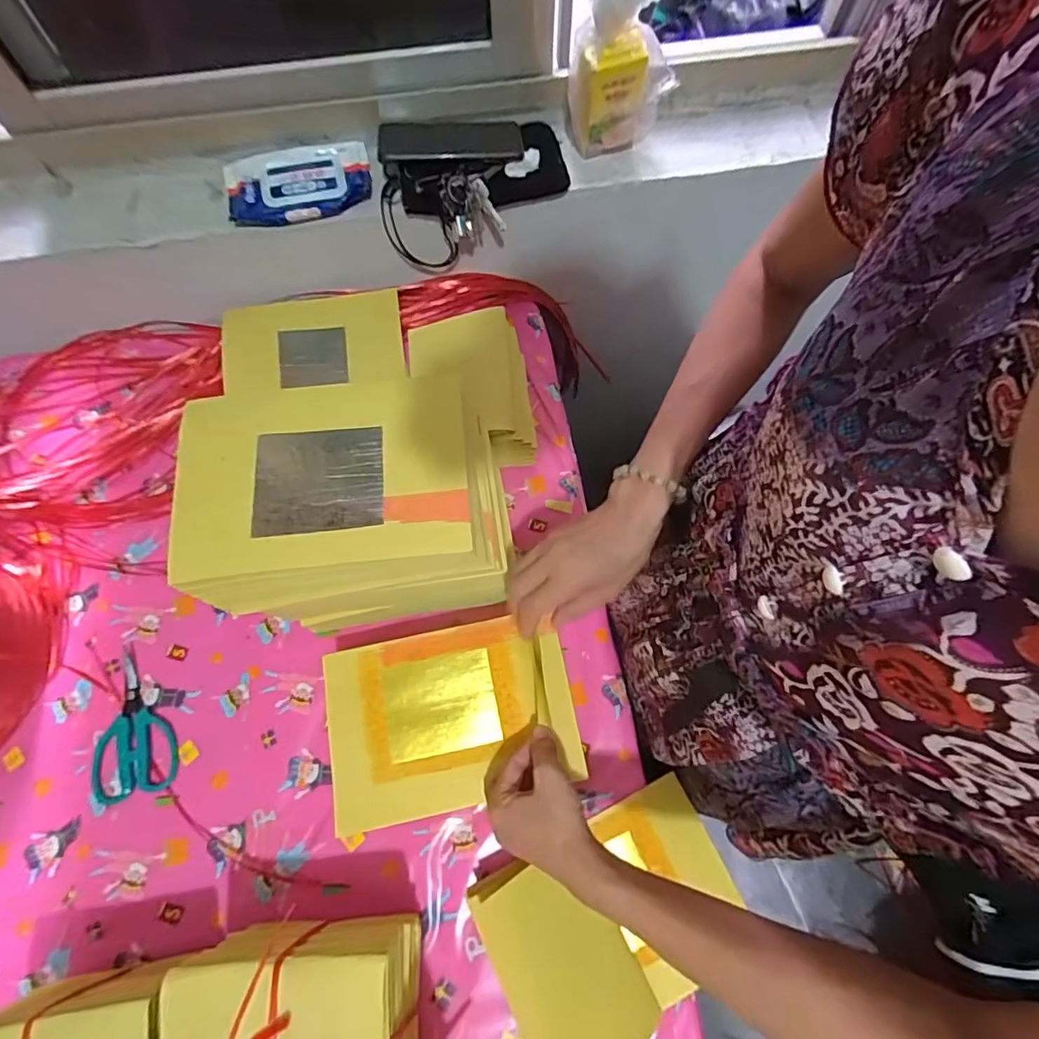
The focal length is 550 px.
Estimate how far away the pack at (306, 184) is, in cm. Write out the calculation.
Edges: (226, 197), (371, 173)
Real size parallel to the image plane ≈ 17.5 cm
Size in the image = √((371 - 226)² + (197 - 173)²) = 147 px
Depth = focal length · real size / size in the image = 550 · 17.5 / 147 = 65.5 cm
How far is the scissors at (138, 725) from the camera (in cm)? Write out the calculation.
Edges: (136, 655), (92, 798)
Real size parallel to the image plane ≈ 15.9 cm
Size in the image = √((136 - 92)² + (798 - 655)²) = 150 px
Depth = focal length · real size / size in the image = 550 · 15.9 / 150 = 58.3 cm
